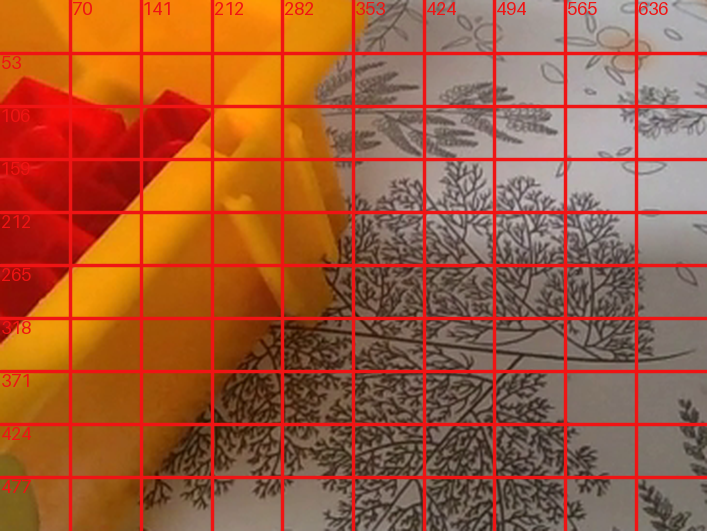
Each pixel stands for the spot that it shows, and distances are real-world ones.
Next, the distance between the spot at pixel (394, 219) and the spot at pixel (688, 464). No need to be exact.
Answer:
approx 9cm
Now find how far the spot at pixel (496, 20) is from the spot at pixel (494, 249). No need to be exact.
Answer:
Somewhere around 8cm.
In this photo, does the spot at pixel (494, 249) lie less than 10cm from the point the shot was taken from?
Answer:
No
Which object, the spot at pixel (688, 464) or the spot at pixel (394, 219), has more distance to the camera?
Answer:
The spot at pixel (394, 219) is the more distant one.
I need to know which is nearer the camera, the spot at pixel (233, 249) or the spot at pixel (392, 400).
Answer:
Looks like the spot at pixel (233, 249).
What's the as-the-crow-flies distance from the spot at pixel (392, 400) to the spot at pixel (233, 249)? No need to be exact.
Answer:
The distance is about 6cm.
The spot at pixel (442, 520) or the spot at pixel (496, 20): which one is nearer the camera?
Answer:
The nearer one is the spot at pixel (442, 520).
